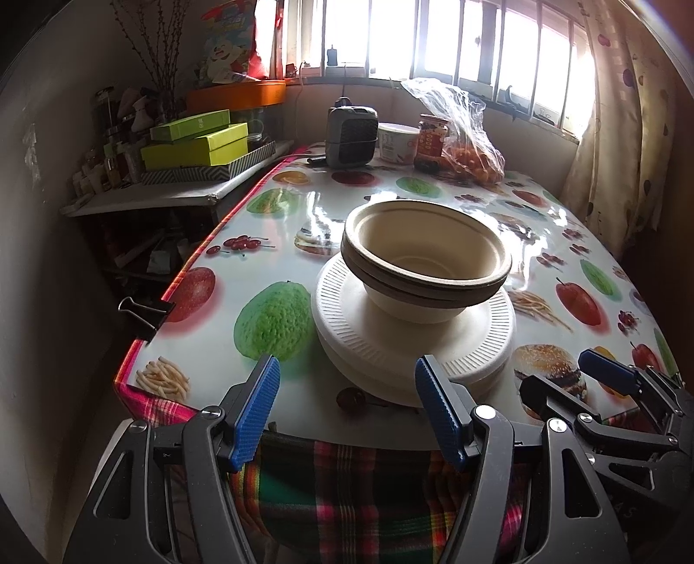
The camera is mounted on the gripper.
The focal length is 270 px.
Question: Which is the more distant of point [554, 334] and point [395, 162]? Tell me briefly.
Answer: Point [395, 162] is further away.

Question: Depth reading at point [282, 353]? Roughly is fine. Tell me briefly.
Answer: Estimated at 0.20m.

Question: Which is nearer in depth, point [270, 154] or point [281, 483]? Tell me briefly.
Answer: Point [281, 483], it seems.

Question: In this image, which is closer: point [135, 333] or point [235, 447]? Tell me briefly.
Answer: It's point [235, 447].

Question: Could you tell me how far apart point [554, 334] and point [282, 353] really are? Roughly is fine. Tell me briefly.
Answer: It's about 0.27m.

